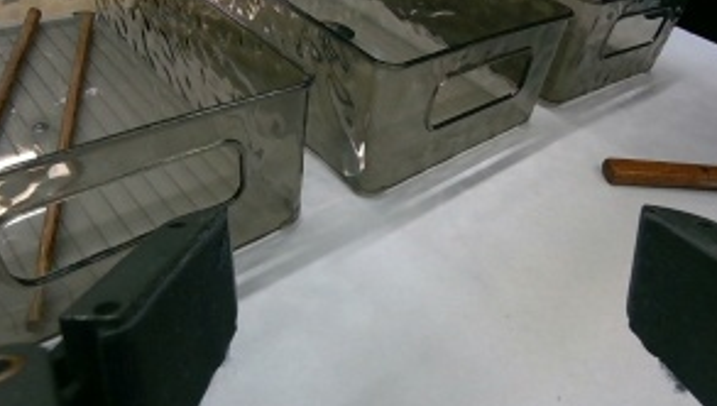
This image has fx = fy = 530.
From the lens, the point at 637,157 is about 336 millimetres away.
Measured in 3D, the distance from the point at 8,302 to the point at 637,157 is 341 millimetres.
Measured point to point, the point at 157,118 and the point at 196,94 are 26 millimetres apart.
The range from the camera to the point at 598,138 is 348 millimetres.
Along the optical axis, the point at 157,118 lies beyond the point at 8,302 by 126 millimetres.
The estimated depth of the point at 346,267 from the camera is 240 millimetres.
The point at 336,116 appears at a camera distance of 263 millimetres.
